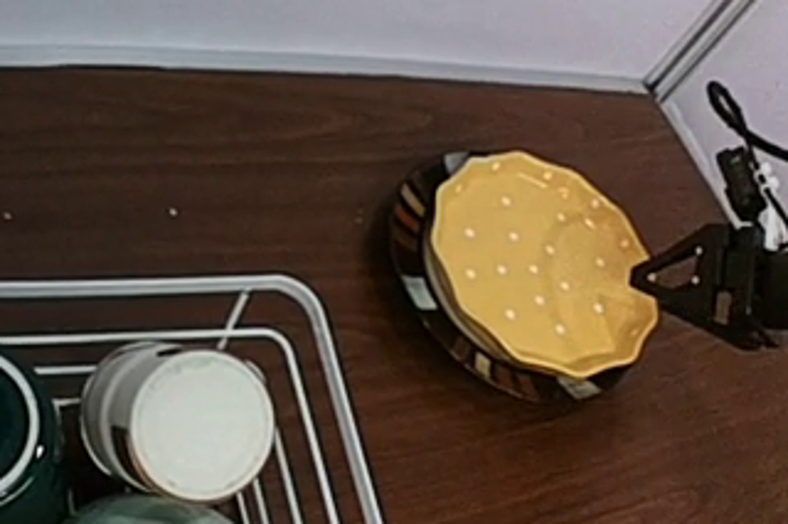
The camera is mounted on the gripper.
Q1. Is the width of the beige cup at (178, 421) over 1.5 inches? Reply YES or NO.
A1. YES

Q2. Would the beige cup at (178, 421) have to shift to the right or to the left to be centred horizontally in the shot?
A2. right

